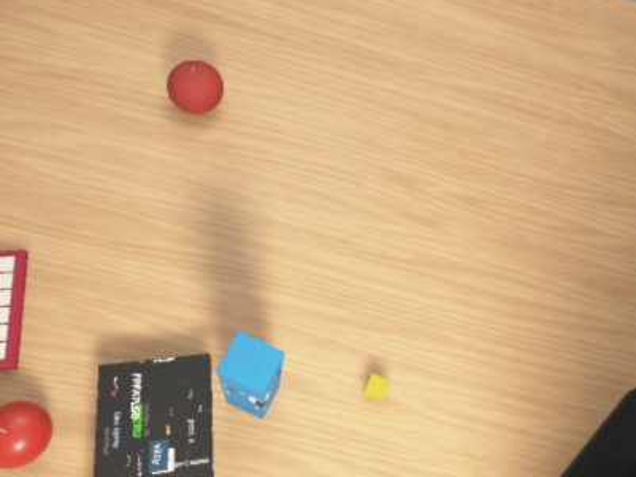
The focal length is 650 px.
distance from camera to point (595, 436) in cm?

around 75.9 centimeters

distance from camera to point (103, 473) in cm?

around 69.7 centimeters

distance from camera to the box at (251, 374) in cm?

around 57.7 centimeters

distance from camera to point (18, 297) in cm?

around 77.5 centimeters

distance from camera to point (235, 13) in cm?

around 95.3 centimeters

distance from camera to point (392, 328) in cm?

around 80.1 centimeters

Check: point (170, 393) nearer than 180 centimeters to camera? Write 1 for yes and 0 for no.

1

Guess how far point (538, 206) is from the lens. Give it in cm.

around 87.6 centimeters

